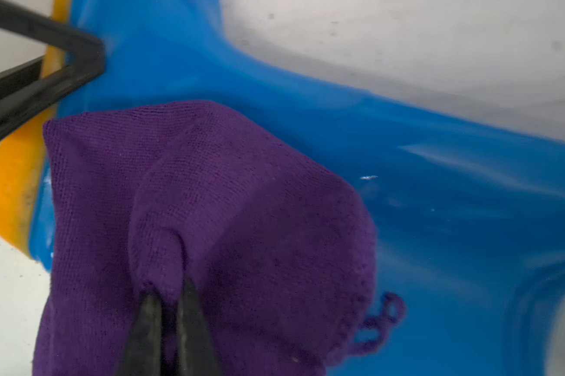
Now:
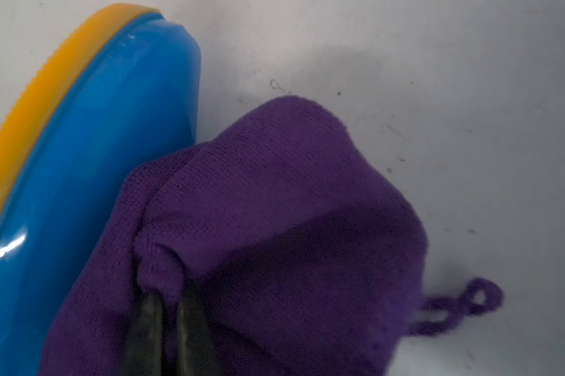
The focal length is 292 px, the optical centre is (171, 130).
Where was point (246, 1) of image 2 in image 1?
out of view
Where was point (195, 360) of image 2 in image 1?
on the gripper
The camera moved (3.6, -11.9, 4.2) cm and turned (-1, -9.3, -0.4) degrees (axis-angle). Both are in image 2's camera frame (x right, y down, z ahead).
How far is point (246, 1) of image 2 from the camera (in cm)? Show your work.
Match in image 1: out of view, so can't triangulate
Estimated depth ≈ 14.4 cm
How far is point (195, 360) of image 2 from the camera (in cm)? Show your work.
Match in image 1: it moves with the camera, so can't triangulate
Estimated depth ≈ 6.4 cm
